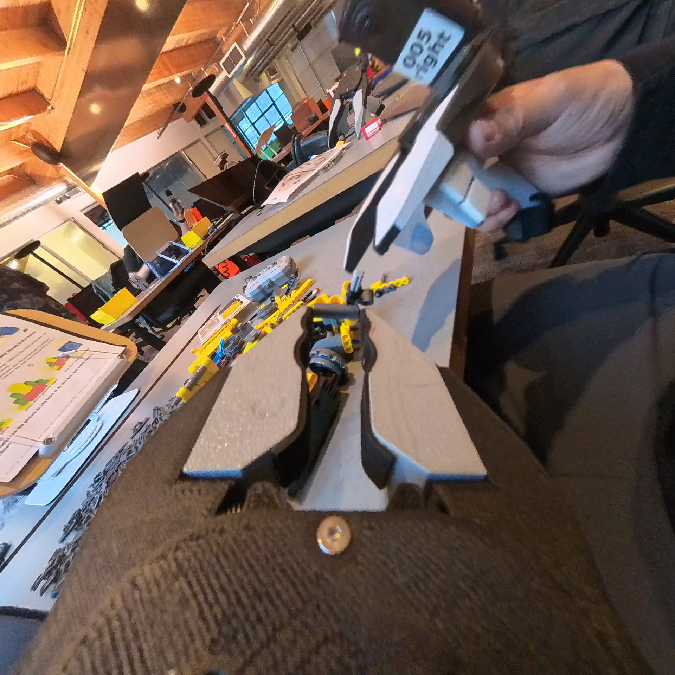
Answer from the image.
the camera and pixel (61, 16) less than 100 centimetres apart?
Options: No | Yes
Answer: No
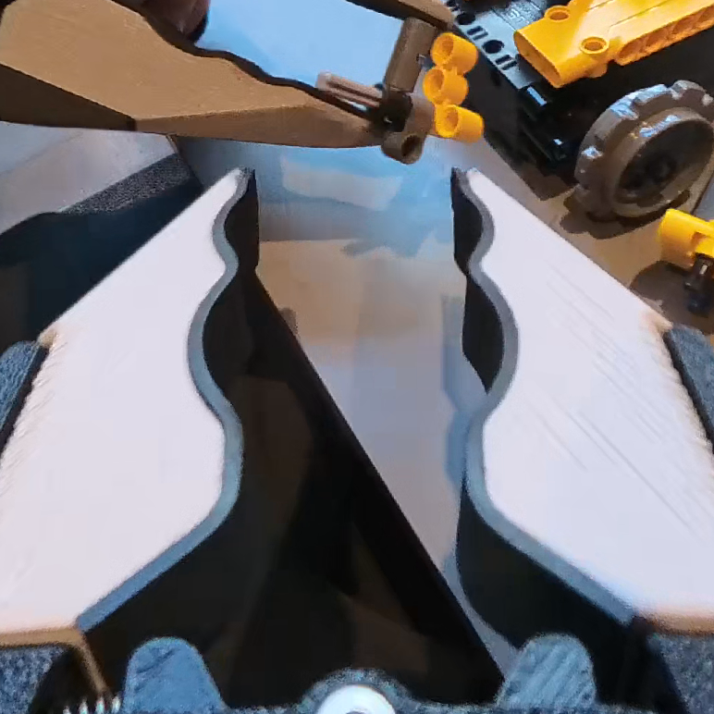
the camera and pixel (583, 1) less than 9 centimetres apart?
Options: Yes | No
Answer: No
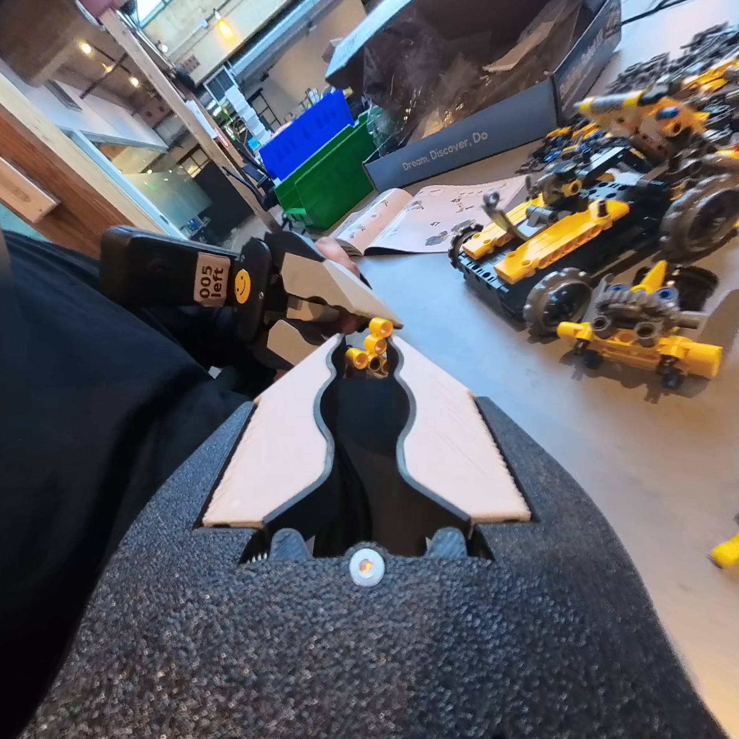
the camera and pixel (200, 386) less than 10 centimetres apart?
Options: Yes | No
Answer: No
